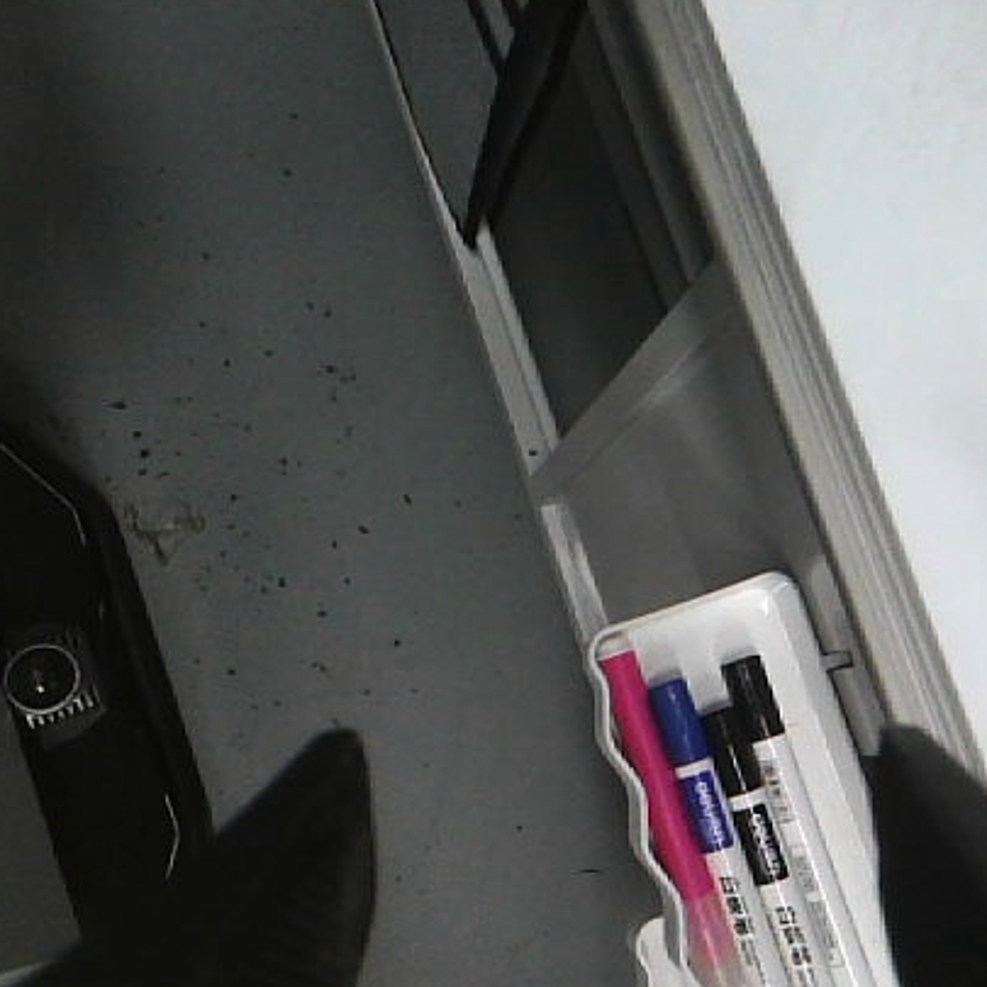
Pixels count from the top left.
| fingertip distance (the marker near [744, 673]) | 34.3 centimetres |
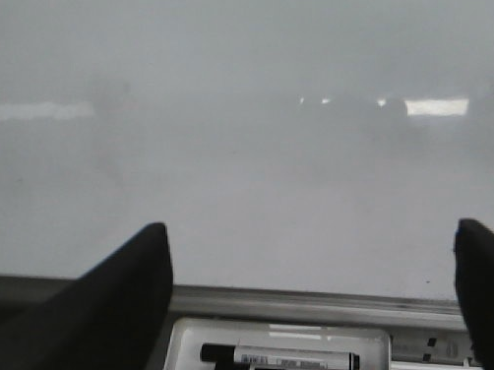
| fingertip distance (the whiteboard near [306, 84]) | 19.0 centimetres |
